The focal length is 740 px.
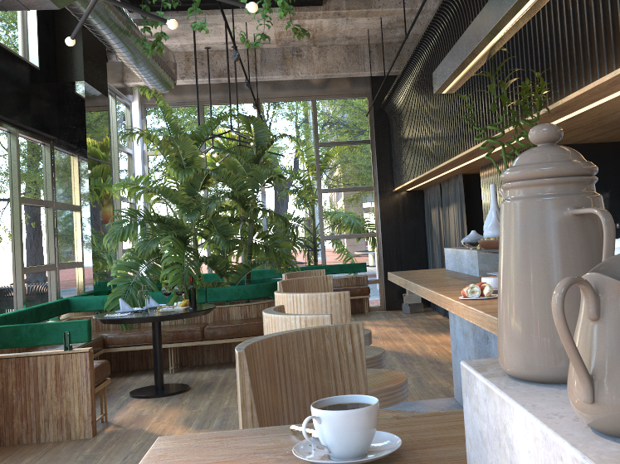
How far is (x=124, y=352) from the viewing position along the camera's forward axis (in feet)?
27.6

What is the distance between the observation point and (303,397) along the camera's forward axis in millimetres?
1792

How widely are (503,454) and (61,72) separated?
28.5ft

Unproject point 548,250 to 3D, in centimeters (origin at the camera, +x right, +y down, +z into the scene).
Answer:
(21, 2, 63)

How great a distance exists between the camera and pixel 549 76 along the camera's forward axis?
177 inches

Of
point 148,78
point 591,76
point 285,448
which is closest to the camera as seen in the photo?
point 285,448

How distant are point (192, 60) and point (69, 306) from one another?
5.06m

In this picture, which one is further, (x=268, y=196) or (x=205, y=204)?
(x=268, y=196)

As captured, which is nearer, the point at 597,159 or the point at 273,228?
the point at 597,159

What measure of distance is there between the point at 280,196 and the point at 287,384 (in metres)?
11.1

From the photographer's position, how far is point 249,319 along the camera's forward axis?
8.32 m

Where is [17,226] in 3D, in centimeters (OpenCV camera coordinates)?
(-285, -6, 749)

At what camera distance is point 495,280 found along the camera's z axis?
3101 millimetres

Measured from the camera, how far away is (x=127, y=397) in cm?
692

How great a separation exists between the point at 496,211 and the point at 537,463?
155 inches

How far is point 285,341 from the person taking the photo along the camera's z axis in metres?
1.77

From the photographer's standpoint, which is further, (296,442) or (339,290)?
(339,290)

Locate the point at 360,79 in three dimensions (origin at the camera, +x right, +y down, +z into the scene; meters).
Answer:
(0.88, -2.67, 12.72)

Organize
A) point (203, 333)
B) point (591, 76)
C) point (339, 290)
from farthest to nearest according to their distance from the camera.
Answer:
point (339, 290), point (203, 333), point (591, 76)

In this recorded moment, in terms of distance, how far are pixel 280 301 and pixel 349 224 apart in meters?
9.76

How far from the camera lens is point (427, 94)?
883cm

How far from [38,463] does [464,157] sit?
4516 millimetres

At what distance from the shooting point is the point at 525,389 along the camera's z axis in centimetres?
62
